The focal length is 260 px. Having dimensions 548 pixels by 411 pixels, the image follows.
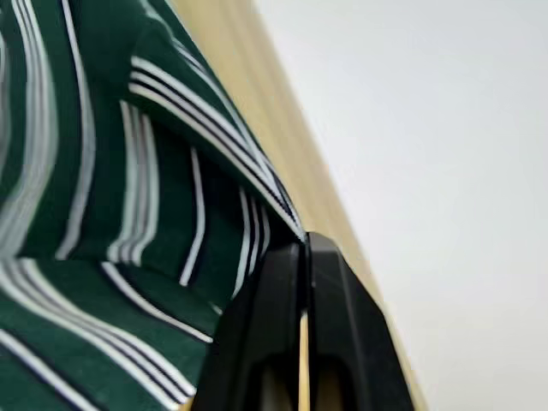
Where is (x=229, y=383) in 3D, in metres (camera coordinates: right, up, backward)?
(-0.010, -0.032, -0.052)

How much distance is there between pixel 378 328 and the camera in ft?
0.196

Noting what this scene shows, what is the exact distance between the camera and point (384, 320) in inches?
2.42

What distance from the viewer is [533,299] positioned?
517 millimetres

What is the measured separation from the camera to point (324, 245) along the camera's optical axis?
0.079 m

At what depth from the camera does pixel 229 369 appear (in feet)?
0.179

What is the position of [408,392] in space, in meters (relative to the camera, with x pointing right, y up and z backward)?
(0.025, -0.033, -0.050)

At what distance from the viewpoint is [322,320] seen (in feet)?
0.196

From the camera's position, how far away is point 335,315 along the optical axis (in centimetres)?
6.0

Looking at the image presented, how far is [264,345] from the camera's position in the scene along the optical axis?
5.8 cm

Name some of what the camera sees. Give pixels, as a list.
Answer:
- cloth [103,223]
